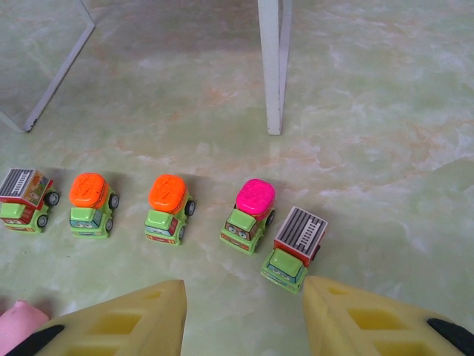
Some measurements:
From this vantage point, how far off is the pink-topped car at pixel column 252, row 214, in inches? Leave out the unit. 8.2
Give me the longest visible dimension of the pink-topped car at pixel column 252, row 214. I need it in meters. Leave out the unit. 0.054
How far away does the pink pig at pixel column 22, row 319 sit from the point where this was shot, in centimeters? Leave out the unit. 19.9
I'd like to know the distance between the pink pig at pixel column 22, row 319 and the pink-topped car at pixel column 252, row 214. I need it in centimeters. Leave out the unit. 17.6
